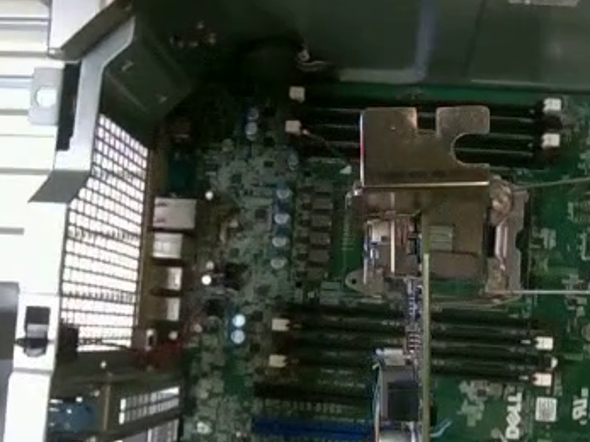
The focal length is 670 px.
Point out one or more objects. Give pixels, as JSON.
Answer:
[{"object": "gpu", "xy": [415, 376]}]

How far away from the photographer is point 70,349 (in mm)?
266

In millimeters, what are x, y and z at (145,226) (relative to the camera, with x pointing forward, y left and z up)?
(363, 79, -4)

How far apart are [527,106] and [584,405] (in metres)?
0.176

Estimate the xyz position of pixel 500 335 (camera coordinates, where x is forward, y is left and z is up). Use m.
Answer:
(0.372, -0.118, -0.065)

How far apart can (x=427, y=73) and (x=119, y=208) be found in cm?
19.2

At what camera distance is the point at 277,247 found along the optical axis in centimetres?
39.3

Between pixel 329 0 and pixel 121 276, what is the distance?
0.160 meters

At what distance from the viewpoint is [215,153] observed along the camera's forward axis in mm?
414

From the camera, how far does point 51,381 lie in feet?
0.824

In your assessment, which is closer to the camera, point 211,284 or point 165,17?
point 165,17

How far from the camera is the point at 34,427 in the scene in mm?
248

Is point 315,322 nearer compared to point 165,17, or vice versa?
point 165,17

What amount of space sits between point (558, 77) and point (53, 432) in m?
0.316

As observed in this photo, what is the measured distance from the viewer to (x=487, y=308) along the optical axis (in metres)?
0.377

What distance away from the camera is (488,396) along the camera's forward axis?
368 millimetres

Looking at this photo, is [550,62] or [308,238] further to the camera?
[308,238]

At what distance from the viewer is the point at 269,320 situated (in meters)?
0.392
